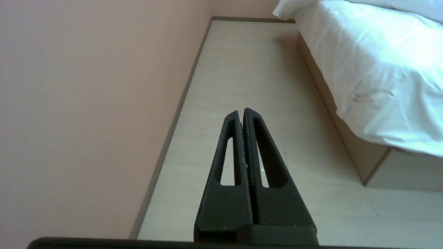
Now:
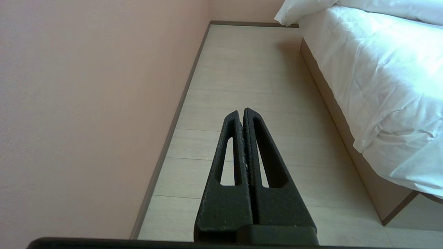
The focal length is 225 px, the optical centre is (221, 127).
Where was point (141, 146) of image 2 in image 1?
[155, 115]
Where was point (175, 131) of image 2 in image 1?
[182, 111]
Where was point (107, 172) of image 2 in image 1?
[131, 127]
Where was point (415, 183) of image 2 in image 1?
[384, 138]
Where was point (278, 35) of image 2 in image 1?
[276, 30]
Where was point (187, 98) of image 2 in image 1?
[192, 84]
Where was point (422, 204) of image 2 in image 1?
[396, 160]
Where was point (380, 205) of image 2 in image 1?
[362, 169]
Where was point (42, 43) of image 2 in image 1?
[95, 12]
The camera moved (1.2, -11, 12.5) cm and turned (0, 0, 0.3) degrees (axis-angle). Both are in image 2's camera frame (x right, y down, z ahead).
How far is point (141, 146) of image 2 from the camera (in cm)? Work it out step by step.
Same point in image 1: (155, 115)
Lens distortion: small
Without the rotation = (155, 115) rotated by (0, 0, -0.3) degrees = (155, 115)
Shift in y = 115 - 146 = -31 px
Pixels from centre = 115 - 127 = -12 px
Depth = (focal length * move down - pixels from centre * move ahead) / shift = (225 * (-11) - (-12) * 12.5) / (-31) = (-2475 - (-150)) / (-31) = -2325 / (-31) = 75.0 cm
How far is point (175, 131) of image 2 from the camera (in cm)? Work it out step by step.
Same point in image 1: (182, 111)
Lens distortion: small
Without the rotation = (182, 111) rotated by (0, 0, -0.3) degrees = (182, 111)
Shift in y = 111 - 131 = -20 px
Pixels from centre = 111 - 127 = -16 px
Depth = (focal length * move down - pixels from centre * move ahead) / shift = (225 * (-11) - (-16) * 12.5) / (-20) = (-2475 - (-200)) / (-20) = -2275 / (-20) = 113.8 cm
